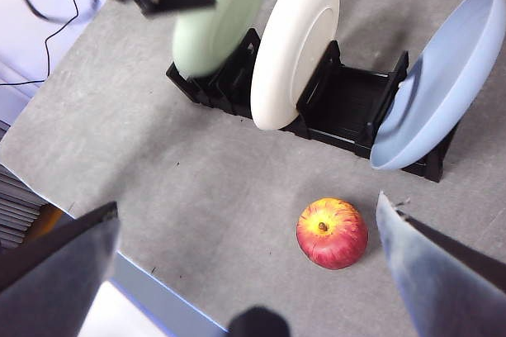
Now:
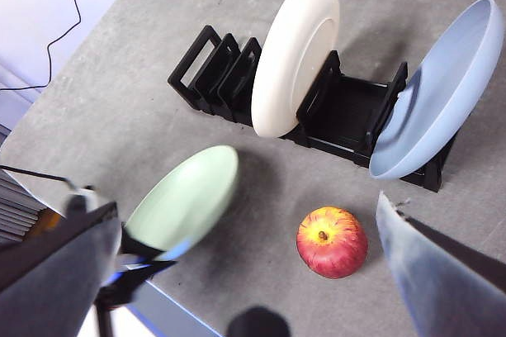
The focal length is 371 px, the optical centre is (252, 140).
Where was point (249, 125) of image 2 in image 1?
[249, 117]
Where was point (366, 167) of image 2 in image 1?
[367, 158]
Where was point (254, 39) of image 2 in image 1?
[253, 30]
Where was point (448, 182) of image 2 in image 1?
[449, 172]
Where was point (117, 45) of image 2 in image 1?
[115, 38]
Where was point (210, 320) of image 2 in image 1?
[210, 312]
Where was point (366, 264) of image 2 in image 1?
[366, 255]
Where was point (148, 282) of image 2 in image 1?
[149, 276]
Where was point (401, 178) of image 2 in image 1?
[402, 169]
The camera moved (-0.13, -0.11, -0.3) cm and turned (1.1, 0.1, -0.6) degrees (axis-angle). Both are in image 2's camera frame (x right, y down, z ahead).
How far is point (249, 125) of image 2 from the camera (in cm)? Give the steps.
Match in image 1: (249, 117)
Lens distortion: small
Corrected for the turn = (249, 117) rotated by (-1.1, -0.1, 0.6) degrees = (249, 124)
Shift in y = 124 − 125 = -1 px, too small to triangulate
Estimated depth ≈ 57.3 cm
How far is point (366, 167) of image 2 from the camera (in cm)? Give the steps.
Match in image 1: (367, 158)
Lens distortion: small
Corrected for the turn = (367, 158) rotated by (-1.1, -0.1, 0.6) degrees = (366, 166)
Shift in y = 166 − 167 = -1 px, too small to triangulate
Estimated depth ≈ 46.3 cm
